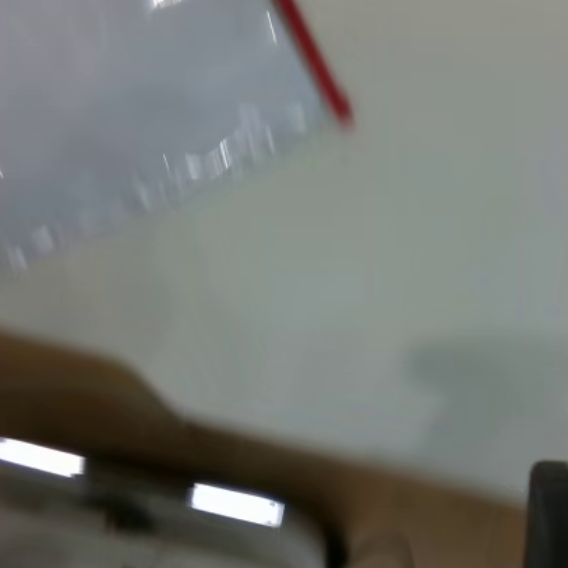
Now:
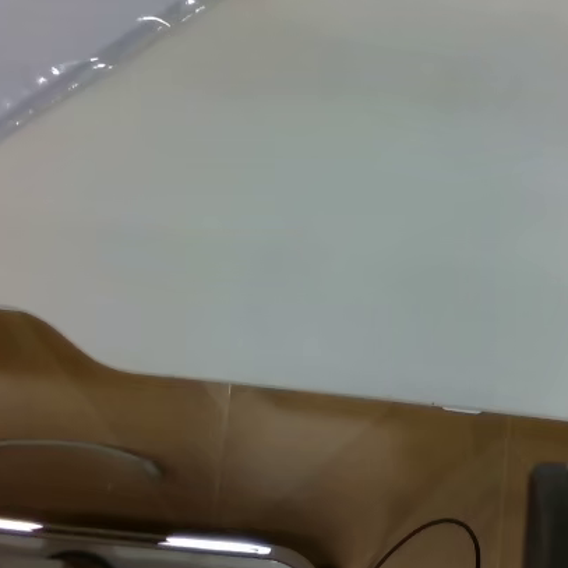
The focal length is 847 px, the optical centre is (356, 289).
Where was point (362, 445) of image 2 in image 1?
hidden
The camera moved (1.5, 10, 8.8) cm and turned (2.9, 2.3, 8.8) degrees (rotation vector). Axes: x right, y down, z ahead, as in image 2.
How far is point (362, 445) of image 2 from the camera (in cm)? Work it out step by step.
Same point in image 1: hidden, so can't triangulate
Depth by eye ≈ 114.4 cm
